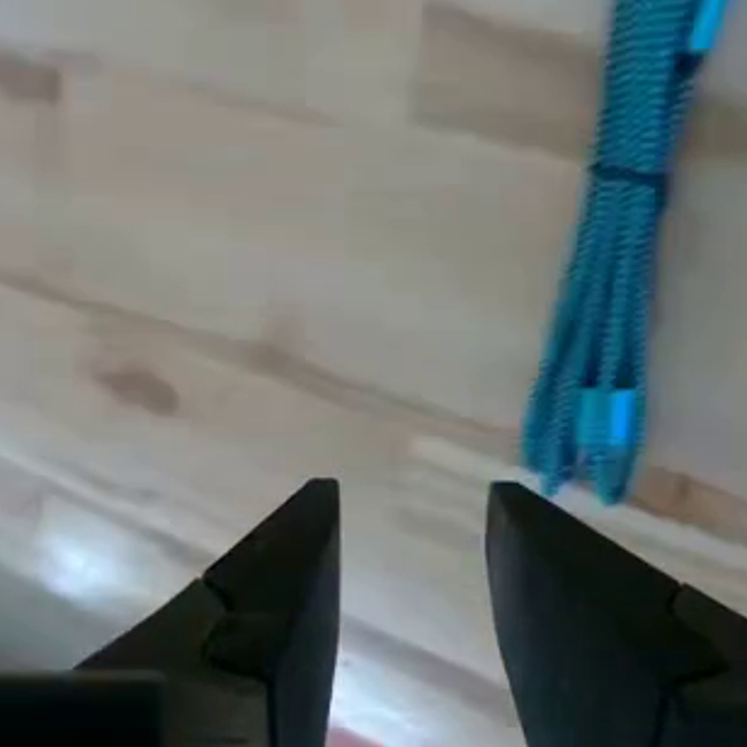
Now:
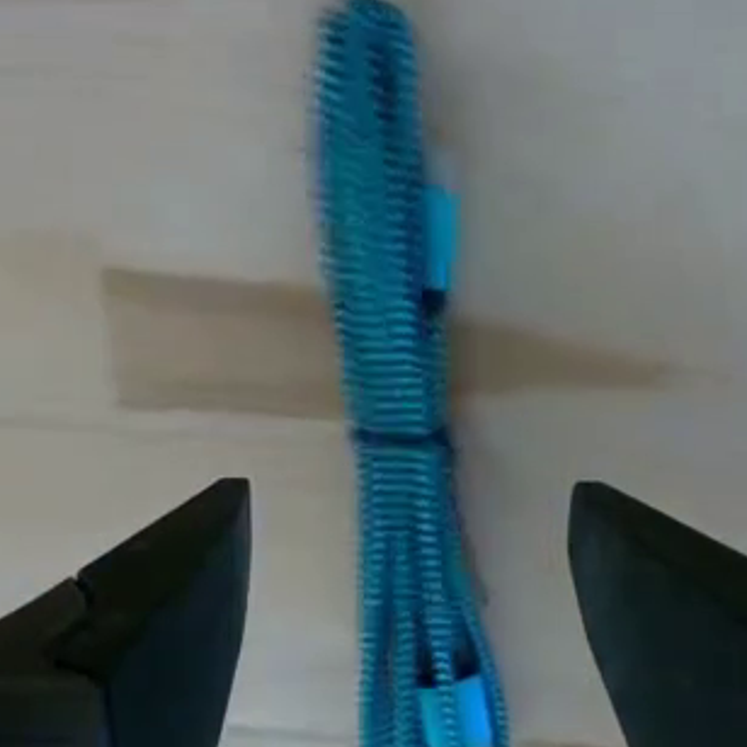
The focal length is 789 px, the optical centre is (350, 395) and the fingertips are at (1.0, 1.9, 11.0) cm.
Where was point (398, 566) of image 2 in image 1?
[594, 280]
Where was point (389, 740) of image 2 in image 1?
[545, 427]
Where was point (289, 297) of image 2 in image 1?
[573, 48]
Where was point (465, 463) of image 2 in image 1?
[670, 217]
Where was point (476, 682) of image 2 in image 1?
[628, 395]
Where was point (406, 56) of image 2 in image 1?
out of view
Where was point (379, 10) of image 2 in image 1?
out of view
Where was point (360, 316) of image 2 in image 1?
[626, 63]
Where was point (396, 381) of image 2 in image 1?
[638, 123]
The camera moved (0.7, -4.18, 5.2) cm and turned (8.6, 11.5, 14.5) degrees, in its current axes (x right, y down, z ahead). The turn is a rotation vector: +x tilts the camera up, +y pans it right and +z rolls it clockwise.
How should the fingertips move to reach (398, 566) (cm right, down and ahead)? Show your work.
In image 1: (594, 280)
Lens distortion: small
Without the rotation = (594, 280) rotated by (-8.6, -11.5, -14.5) degrees = (408, 365)
Disparity in y = 365 - 566 = -201 px
Pixels from centre = 365 - 395 = -30 px
Depth = (focal length × move down - pixels from centre × move ahead) / disparity = (789 × (-4.18) - (-30) × 5.2) / (-201) = (-3298.02 - (-156)) / (-201) = -3142.02 / (-201) = 15.6 cm
Right of the camera = (x - centre x) × depth / focal length = (398 - 350) × 15.6 / 789 = 0.9 cm
Down from the camera = (y - centre y) × depth / focal length = (566 - 395) × 15.6 / 789 = 3.4 cm
Offset = (right, down, depth) - fingertips = (0.9, 3.4, 15.6) - (1.0, 1.9, 11.0) = (-0.1, 1.5, 4.6) cm
Would the fingertips close on that exact spot? no
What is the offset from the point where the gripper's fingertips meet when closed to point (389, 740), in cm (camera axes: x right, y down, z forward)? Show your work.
In image 1: (545, 427)
Lens distortion: small
Without the rotation = (545, 427) rotated by (-8.6, -11.5, -14.5) degrees = (402, 514)
Disparity in y = 514 - 740 = -226 px
Pixels from centre = 514 - 395 = 119 px
Depth = (focal length × move down - pixels from centre × move ahead) / disparity = (789 × (-4.18) - 119 × 5.2) / (-226) = (-3298.02 - 618.8) / (-226) = -3916.82 / (-226) = 17.3 cm
Right of the camera = (x - centre x) × depth / focal length = (389 - 350) × 17.3 / 789 = 0.9 cm
Down from the camera = (y - centre y) × depth / focal length = (740 - 395) × 17.3 / 789 = 7.6 cm
Offset = (right, down, depth) - fingertips = (0.9, 7.6, 17.3) - (1.0, 1.9, 11.0) = (-0.1, 5.7, 6.3) cm
Would the fingertips close on that exact spot? no
